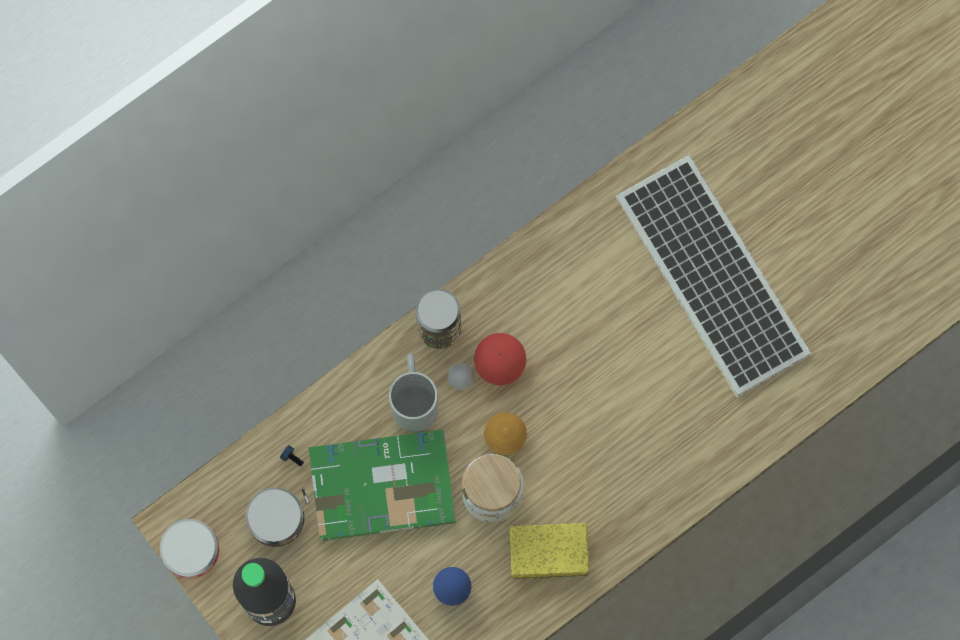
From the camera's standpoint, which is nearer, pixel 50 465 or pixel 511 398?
pixel 511 398

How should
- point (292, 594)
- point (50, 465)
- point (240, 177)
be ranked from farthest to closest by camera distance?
point (50, 465), point (240, 177), point (292, 594)

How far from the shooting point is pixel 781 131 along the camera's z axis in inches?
161.14

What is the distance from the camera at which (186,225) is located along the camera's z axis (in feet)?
13.74

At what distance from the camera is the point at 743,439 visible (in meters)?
3.99

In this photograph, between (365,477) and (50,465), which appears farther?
(50,465)

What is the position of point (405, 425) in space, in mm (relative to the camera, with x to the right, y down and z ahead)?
(-110, 156, 3953)

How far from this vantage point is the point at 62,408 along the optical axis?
460.8 cm

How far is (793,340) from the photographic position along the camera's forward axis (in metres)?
4.00

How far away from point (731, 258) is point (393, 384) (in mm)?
554

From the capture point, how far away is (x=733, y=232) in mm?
4043

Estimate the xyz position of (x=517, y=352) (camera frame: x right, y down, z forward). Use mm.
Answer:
(55, 48, 3951)

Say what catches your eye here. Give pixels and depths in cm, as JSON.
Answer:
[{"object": "book", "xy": [382, 485], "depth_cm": 395.1}, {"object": "bottle", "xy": [264, 591], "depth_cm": 370.7}]

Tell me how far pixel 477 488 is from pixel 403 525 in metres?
0.14

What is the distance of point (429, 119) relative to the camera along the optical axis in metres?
4.61

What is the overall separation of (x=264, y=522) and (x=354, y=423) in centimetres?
20.4

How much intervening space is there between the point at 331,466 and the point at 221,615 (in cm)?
27.1

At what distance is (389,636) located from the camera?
12.840ft
